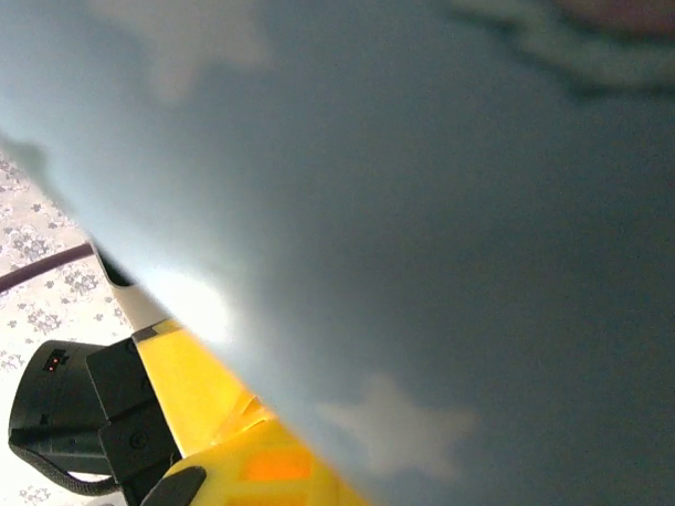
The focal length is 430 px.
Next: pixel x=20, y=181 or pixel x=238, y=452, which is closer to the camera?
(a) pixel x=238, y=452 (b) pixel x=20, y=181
(a)
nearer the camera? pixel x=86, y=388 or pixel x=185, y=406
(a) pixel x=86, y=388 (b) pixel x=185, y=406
(b)
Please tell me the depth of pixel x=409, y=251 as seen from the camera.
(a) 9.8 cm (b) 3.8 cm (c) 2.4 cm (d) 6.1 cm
(b)
